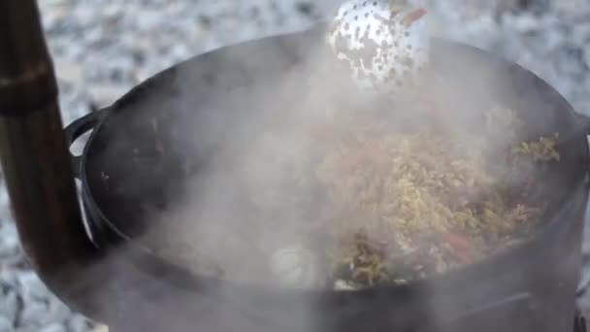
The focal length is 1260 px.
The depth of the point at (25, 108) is 1.06 m.
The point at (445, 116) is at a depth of 1.43 m.
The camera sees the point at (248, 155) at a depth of 1.43 m.
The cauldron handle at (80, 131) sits 1.38 m from the camera.
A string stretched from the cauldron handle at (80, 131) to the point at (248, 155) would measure 0.19 m.
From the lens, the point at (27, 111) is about 1.06 m away.
